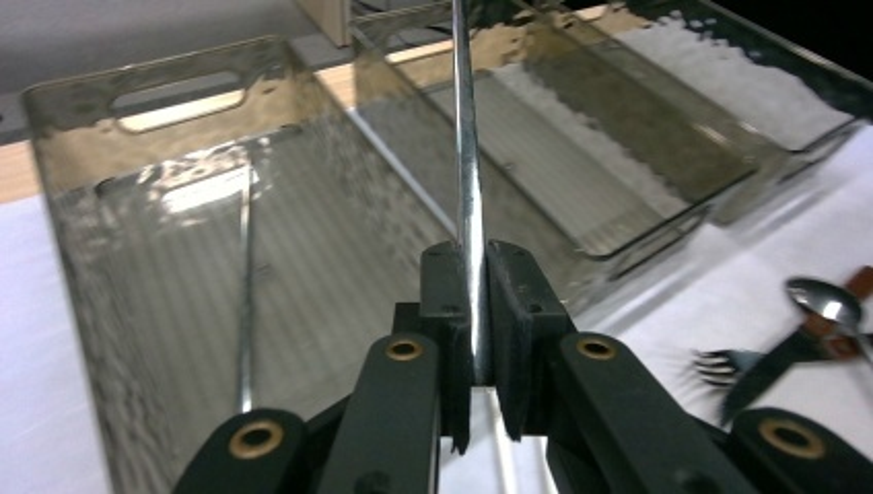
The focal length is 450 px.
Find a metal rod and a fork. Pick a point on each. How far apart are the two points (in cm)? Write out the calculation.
Metal rod: pixel (246, 307), depth ≈ 26.1 cm
Fork: pixel (719, 365), depth ≈ 26.8 cm
Offset across the image ≈ 28.5 cm
Depth offset = 26.8 - 26.1 = 0.7 cm
Total distance = √(offset across the image² + depth offset²) = √(28.5² + 0.7²) = 28.5 cm
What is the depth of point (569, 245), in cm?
22.1
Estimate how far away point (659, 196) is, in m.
0.34
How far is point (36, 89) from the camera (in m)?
0.25
